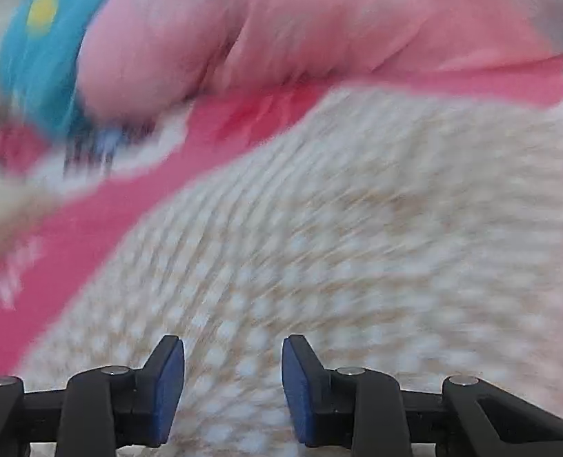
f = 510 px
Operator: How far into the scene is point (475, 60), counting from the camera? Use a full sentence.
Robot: Measured from the camera, point (475, 60) is 0.459 metres away.
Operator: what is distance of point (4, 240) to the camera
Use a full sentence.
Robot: In camera coordinates, point (4, 240) has a depth of 0.448 metres.
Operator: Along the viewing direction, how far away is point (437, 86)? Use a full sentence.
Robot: Relative to the camera, point (437, 86) sits at a depth of 0.461 metres.
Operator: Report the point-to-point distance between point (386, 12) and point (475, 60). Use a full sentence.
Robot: The 3D distance between point (386, 12) and point (475, 60) comes to 0.098 metres.
